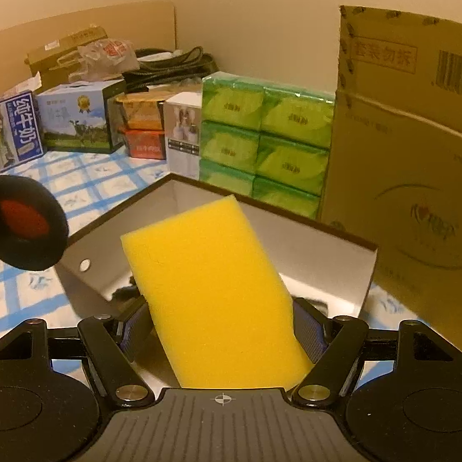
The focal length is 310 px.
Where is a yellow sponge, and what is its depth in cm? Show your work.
Location: (215, 294)
Edge pixels: (157, 332), (280, 280)
Span in the image = √((280 − 157)² + (332 − 280)²) = 134 px
True span ≈ 5.9 cm
Depth = focal length × true span ÷ span in the image = 310 × 5.9 ÷ 134 = 13.6 cm
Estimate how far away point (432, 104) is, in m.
0.279
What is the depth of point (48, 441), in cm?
3.8
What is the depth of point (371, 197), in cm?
41.3
